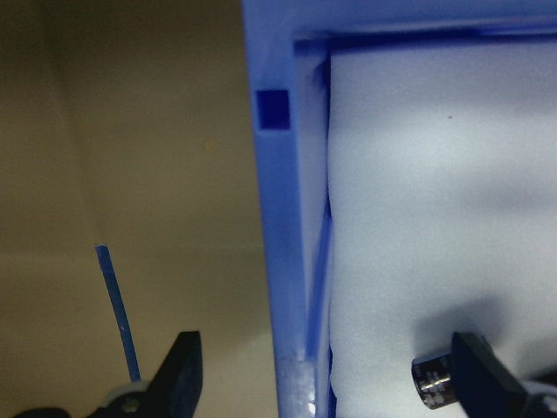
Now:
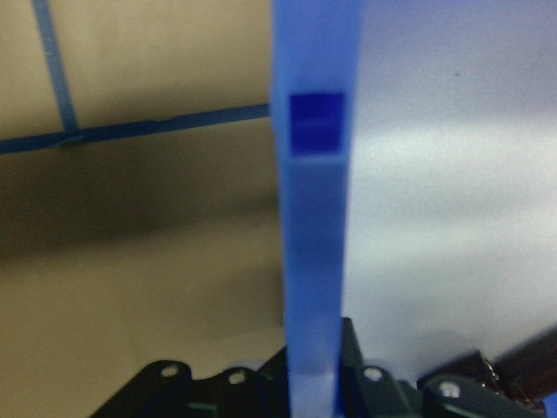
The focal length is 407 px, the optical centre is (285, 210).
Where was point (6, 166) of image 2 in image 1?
out of view
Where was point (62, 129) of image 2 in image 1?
out of view
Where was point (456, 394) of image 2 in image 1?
on the gripper
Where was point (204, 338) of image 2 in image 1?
out of view
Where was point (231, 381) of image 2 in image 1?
on the gripper
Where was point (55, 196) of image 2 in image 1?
out of view
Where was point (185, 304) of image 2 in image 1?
out of view
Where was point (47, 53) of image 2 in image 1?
out of view
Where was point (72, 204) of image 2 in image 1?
out of view
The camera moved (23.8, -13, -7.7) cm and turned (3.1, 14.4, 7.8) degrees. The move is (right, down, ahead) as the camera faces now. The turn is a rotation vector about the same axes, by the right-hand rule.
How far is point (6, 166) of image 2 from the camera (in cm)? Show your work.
In image 1: out of view, so can't triangulate
Depth ≈ 28.7 cm
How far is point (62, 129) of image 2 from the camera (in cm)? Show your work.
In image 1: out of view, so can't triangulate
Depth ≈ 28.3 cm
